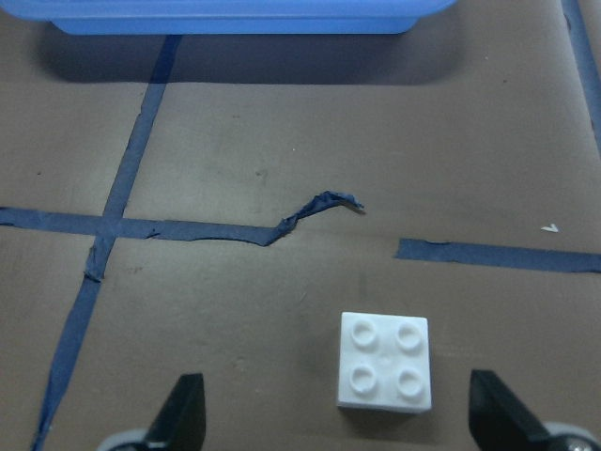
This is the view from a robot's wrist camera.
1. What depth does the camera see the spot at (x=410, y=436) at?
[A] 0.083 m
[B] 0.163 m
[B] 0.163 m
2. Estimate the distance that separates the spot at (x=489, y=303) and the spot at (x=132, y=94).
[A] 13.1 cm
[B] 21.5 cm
[B] 21.5 cm
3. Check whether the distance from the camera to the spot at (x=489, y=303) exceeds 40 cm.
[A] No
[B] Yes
[A] No
